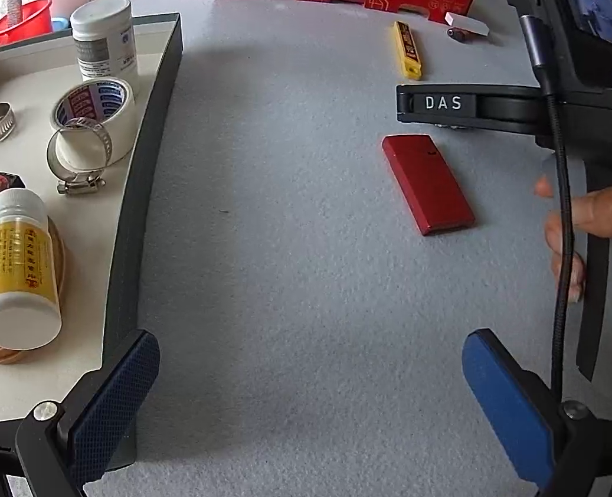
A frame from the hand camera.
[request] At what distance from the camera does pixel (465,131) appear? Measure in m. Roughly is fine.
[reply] Roughly 0.24 meters.
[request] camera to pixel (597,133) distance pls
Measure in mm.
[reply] I'd estimate 89 millimeters.
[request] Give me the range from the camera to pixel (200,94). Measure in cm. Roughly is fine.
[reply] Roughly 23 centimeters from the viewpoint.
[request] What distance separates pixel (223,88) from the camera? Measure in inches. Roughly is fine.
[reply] I'd estimate 9 inches.
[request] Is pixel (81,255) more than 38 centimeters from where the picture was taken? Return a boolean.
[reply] False
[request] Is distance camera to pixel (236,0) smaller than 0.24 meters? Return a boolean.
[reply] False
